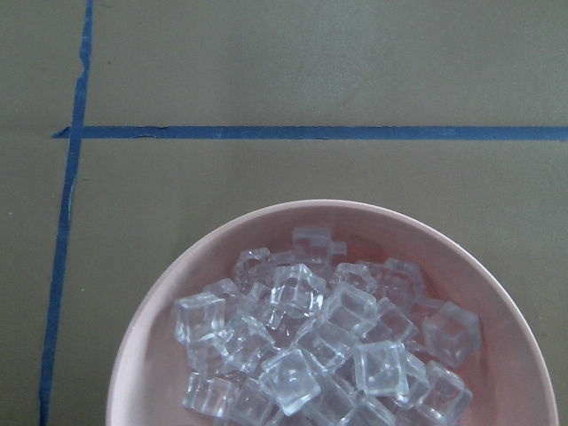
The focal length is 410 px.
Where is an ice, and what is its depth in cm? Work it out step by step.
Position in the image: (453, 333)
Edge pixels: (431, 353), (473, 313)
Apparent span = √((473 − 431)² + (353 − 313)²) = 58 px
Real span ≈ 3.1 cm
Depth = focal length × real span ÷ apparent span = 410 × 3.1 ÷ 58 = 21.9 cm
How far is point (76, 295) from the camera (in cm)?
30.4
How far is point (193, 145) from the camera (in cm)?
31.4
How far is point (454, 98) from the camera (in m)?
0.304
